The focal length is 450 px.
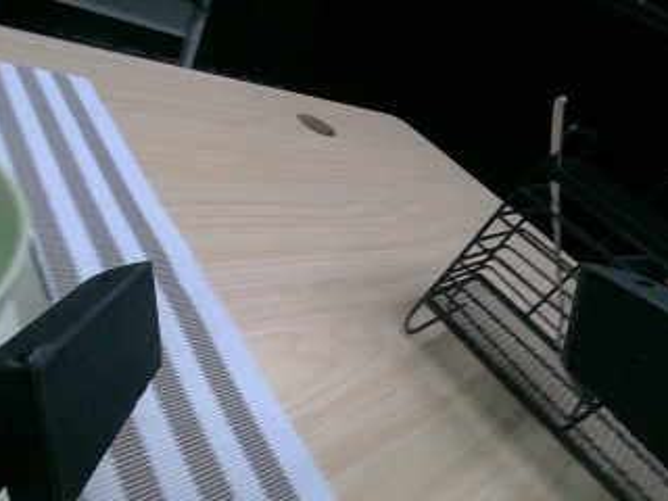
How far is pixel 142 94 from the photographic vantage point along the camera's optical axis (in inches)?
14.47

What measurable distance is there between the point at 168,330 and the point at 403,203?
30.2 centimetres

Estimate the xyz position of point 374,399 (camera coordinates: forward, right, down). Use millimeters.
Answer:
(227, 20, 75)

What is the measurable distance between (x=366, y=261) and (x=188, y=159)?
0.15 meters

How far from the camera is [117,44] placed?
2.07m

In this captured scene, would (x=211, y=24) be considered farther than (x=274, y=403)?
Yes

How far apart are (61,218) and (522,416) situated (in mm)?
283

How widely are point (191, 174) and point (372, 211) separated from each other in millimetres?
164

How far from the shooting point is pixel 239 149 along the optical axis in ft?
1.22

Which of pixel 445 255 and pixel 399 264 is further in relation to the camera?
pixel 445 255

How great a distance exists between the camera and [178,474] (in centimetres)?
15.5

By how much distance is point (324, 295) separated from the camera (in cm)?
27.6

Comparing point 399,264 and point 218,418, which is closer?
point 218,418

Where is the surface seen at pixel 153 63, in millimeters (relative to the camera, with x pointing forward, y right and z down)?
(431, -176, -182)

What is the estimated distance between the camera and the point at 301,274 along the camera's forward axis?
281 millimetres

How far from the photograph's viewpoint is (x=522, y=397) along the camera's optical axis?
24.4cm

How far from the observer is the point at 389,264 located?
0.35 m

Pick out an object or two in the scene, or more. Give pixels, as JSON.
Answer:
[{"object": "basket", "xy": [514, 303]}, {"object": "thin pale stick", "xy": [558, 128]}]
